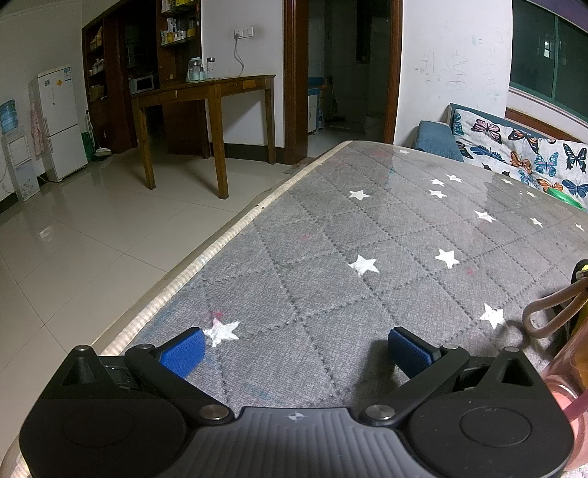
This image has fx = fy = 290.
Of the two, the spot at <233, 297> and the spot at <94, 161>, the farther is the spot at <94, 161>.
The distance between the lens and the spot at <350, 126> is 388 centimeters.
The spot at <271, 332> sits 15 centimeters from the camera.
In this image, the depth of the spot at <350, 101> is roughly 392 centimeters.
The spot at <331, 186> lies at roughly 32 centimeters from the camera.
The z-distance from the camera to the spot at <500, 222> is 27 centimeters.
